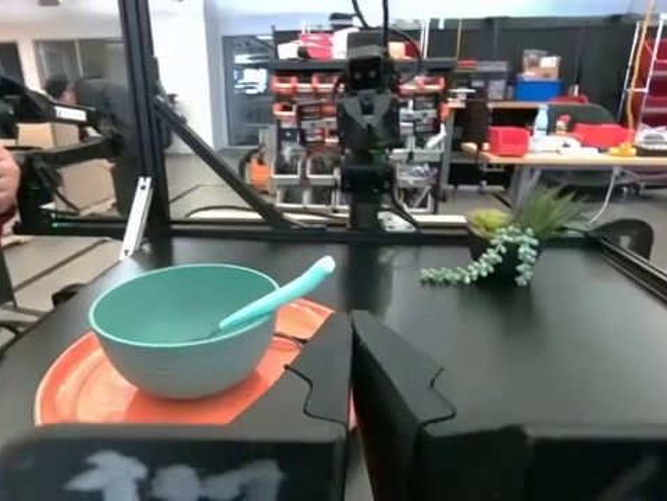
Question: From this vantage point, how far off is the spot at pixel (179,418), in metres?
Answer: 0.331 metres

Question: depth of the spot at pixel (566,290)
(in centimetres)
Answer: 58.0 centimetres

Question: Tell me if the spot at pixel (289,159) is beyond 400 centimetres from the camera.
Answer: no

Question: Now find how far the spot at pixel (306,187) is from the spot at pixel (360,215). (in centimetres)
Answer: 156.8 centimetres

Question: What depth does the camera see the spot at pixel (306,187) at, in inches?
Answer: 90.1 inches

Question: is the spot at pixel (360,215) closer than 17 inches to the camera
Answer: no

